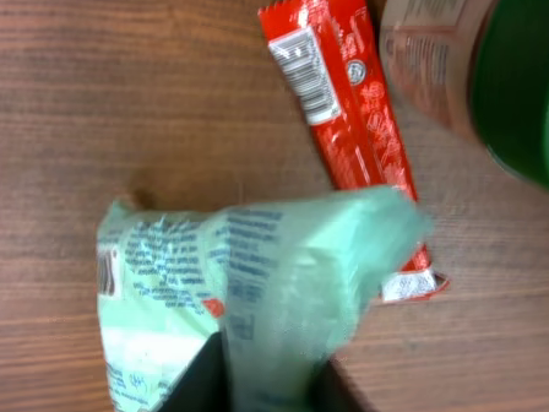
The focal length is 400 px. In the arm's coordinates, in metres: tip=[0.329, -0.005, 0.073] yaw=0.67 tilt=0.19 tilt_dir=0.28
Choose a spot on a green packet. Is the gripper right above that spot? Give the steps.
Green packet: at (265, 272)
Where the gripper would land: (230, 194)
Gap right in the image: about 0.000 m
Gap up in the image: about 0.027 m, after correcting for the viewing angle (in raw pixels, the point is below the landing spot)
Image right, in the arm's axes = (cos(yaw), sin(yaw)) = (cos(0.67), sin(0.67)) = (0.784, 0.621)
Image up, in the arm's axes = (-sin(yaw), cos(yaw)) = (-0.621, 0.784)
Move = gap right * image right + gap up * image up = 0.000 * (0.784, 0.621) + 0.027 * (-0.621, 0.784) = (-0.017, 0.021) m
New position = tip + move = (0.329, -0.005) + (-0.017, 0.021) = (0.312, 0.016) m
Distance to move = sqrt((-0.017)^2 + 0.021^2) = 0.027 m
Lined up (within 0.02 m)? 0.027 >= 0.02, so no
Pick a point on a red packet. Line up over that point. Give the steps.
Red packet: at (316, 27)
Where the gripper would land: (230, 194)
Gap right in the image: about 0.031 m
Gap up in the image: about 0.065 m
Image right, in the arm's axes = (cos(yaw), sin(yaw)) = (cos(0.67), sin(0.67)) = (0.784, 0.621)
Image up, in the arm's axes = (-sin(yaw), cos(yaw)) = (-0.621, 0.784)
Move = gap right * image right + gap up * image up = 0.031 * (0.784, 0.621) + 0.065 * (-0.621, 0.784) = (-0.016, 0.070) m
New position = tip + move = (0.329, -0.005) + (-0.016, 0.070) = (0.313, 0.065) m
Distance to move = sqrt((-0.016)^2 + 0.070^2) = 0.072 m
Lined up before moving (within 0.02 m)? 0.072 >= 0.02, so no
